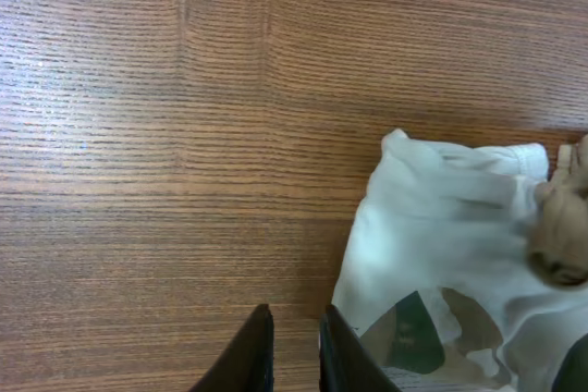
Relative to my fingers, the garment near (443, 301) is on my right.
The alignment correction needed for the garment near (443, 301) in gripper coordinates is 2.8 inches to the right and 2.0 inches down.
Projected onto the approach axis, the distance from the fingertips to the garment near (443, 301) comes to 2.5 inches.
